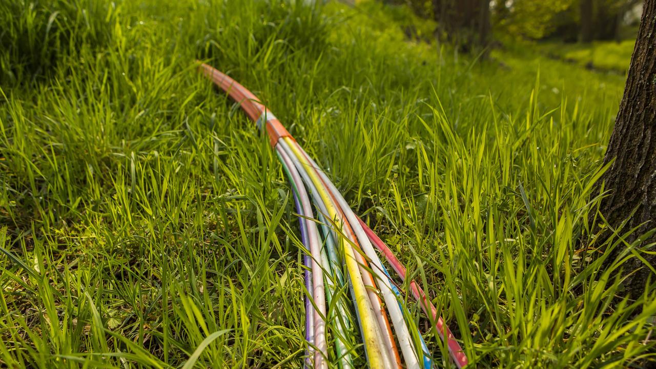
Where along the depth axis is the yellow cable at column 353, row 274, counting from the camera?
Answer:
The yellow cable at column 353, row 274 sits about 0.966 m away.
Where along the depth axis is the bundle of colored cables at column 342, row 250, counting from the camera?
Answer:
The bundle of colored cables at column 342, row 250 sits about 1.002 m away.
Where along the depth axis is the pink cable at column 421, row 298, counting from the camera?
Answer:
The pink cable at column 421, row 298 sits about 0.848 m away.
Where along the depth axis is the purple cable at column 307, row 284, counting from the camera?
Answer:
The purple cable at column 307, row 284 sits about 1.003 m away.
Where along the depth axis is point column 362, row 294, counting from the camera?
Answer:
Point column 362, row 294 sits about 0.927 m away.
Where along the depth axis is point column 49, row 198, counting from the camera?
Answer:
Point column 49, row 198 sits about 1.341 m away.
